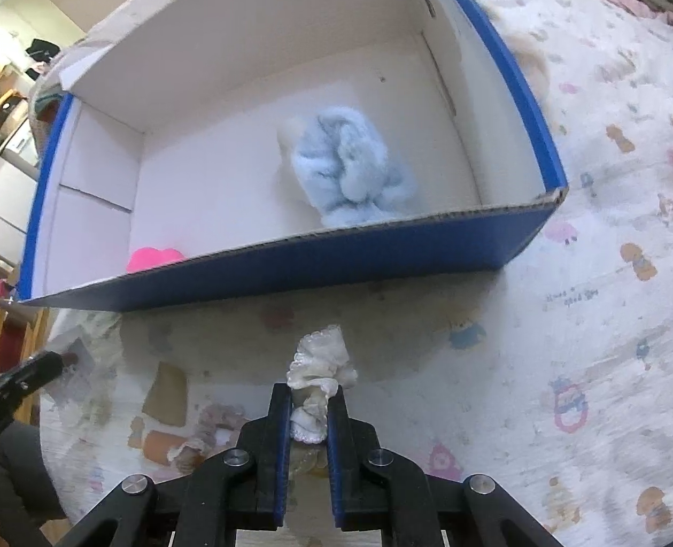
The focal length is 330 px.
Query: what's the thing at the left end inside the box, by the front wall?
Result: It's a bright pink object with a rounded, bumpy top, mostly hidden by the box wall.
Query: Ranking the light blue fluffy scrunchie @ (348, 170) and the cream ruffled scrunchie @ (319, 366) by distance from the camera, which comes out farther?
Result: the light blue fluffy scrunchie
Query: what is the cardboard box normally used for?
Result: It's normally used for storing or carrying things.
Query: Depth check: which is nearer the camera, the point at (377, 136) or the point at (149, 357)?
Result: the point at (377, 136)
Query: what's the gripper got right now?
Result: It has a white, ruffled piece of fabric between its jaws.
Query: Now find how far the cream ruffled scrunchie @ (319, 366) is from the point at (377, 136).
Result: 12.6 cm
